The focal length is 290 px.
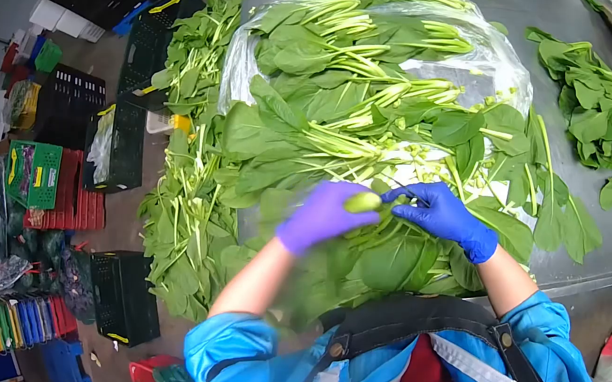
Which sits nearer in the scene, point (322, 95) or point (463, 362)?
point (463, 362)

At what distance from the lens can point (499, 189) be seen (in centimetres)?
49.5

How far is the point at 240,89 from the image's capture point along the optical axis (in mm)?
680

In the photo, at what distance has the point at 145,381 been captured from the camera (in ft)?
4.086

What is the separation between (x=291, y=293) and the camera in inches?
21.69

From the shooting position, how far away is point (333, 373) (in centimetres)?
21.2

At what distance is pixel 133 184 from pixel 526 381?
1.920 m

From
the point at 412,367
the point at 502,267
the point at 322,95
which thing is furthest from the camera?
the point at 322,95

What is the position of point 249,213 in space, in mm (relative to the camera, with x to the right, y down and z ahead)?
(-126, 51, 640)

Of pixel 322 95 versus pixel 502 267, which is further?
pixel 322 95

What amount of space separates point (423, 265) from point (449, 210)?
0.540 feet

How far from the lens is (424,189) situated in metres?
0.354

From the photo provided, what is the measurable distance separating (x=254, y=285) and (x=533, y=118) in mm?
633

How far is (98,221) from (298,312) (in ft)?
6.271

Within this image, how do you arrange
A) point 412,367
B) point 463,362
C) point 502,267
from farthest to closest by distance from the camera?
point 502,267
point 412,367
point 463,362

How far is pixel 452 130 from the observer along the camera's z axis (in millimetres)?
503

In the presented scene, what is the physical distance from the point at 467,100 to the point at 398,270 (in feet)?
1.303

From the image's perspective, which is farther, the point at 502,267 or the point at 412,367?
the point at 502,267

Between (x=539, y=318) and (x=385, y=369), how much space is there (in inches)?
9.50

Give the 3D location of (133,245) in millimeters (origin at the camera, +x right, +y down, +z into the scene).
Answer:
(-1178, 350, 1701)

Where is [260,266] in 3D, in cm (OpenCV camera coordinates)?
(-5.7, 9.5, 35.4)

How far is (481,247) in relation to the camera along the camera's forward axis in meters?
0.322

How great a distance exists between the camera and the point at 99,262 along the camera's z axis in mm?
1552
